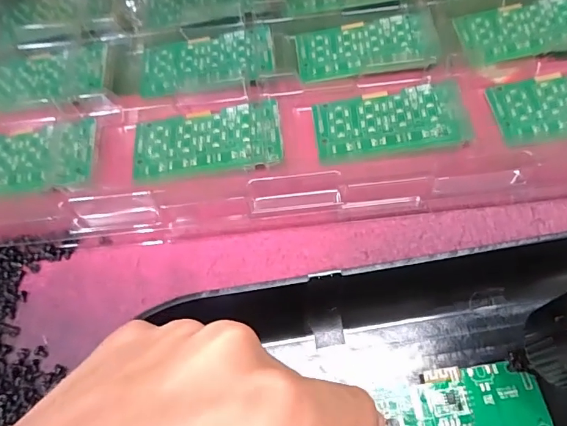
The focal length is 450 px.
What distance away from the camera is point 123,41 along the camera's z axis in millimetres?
329

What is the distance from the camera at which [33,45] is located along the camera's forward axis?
1.101ft

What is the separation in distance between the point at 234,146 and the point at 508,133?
170mm

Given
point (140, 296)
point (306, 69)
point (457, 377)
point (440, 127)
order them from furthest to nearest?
point (306, 69), point (440, 127), point (140, 296), point (457, 377)

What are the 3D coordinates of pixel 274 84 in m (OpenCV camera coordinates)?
(-0.006, -0.084, 0.296)

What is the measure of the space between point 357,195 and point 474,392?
0.118m

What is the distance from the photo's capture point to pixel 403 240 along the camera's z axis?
0.834ft

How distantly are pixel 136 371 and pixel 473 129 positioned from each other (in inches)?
9.30

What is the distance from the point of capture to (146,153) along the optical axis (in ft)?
0.940

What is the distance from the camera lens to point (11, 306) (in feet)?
0.819

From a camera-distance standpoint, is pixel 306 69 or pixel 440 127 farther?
pixel 306 69

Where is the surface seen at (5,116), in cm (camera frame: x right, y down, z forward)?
(-18.6, -6.5, 30.3)

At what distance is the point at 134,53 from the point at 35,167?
0.108 metres

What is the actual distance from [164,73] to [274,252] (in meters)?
0.158

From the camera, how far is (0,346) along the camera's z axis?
24.0 cm

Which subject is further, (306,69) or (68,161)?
(306,69)

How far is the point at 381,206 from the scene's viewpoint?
26.3cm

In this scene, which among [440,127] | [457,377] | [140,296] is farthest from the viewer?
[440,127]

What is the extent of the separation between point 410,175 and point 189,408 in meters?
0.193

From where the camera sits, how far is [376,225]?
25.9cm

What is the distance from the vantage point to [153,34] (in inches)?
13.19

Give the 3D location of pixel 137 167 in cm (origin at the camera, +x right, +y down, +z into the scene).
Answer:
(-9.1, -2.8, 28.3)
